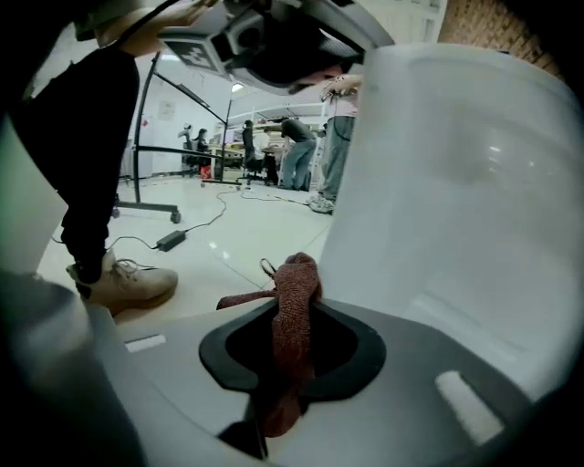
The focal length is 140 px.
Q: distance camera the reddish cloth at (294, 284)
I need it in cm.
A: 9.8 cm
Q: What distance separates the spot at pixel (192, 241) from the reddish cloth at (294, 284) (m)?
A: 0.562 m
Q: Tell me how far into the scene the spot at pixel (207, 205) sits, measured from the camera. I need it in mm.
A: 931 mm
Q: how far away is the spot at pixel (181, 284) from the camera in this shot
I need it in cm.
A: 28.9 cm
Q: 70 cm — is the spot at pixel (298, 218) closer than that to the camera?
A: no
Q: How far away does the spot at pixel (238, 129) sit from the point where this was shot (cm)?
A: 331.7 cm
